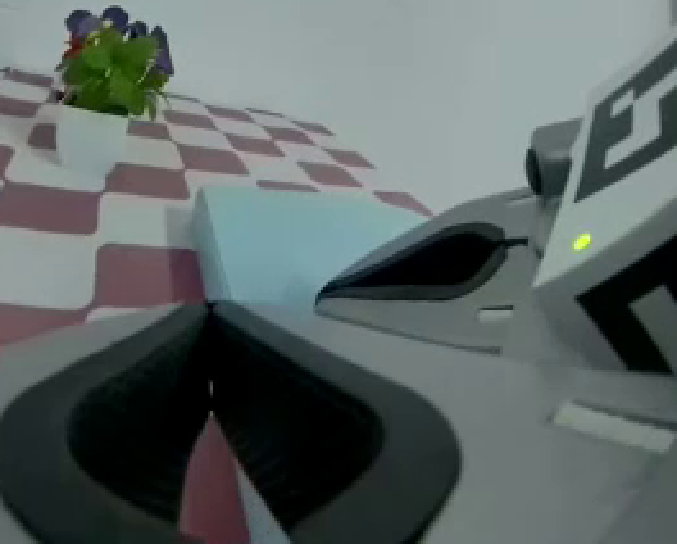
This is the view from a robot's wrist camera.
Input: Does the point at (65, 196) sit beyond the 20 cm mark from the camera? (Y/N)
Output: Y
Input: Does the point at (309, 268) sit beyond the 70 cm mark from the camera? (Y/N)
Output: N
Input: Does the point at (321, 124) sit beyond the 42 cm mark from the camera? (Y/N)
Output: Y
Input: Does the point at (485, 121) sit beyond the 150 cm mark from the camera? (Y/N)
Output: N
Input: Does the point at (468, 170) sit beyond the 80 cm mark from the camera? (Y/N)
Output: Y
Input: Does the point at (267, 157) sit beyond the 20 cm mark from the camera? (Y/N)
Output: Y
